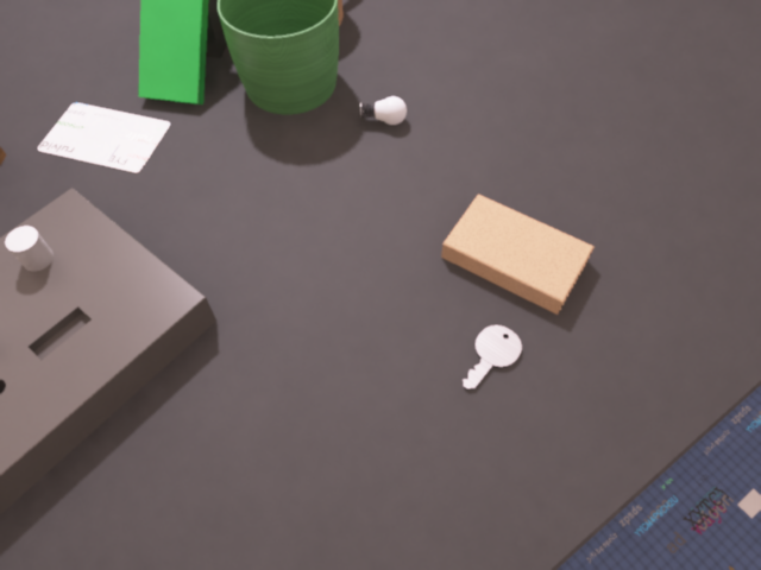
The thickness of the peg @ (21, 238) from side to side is 18 mm.
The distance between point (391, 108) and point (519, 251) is 152 mm.
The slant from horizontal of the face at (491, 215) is 0°.
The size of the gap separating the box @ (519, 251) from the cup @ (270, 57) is 152 mm.
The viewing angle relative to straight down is 32°.
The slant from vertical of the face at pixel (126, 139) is 90°.
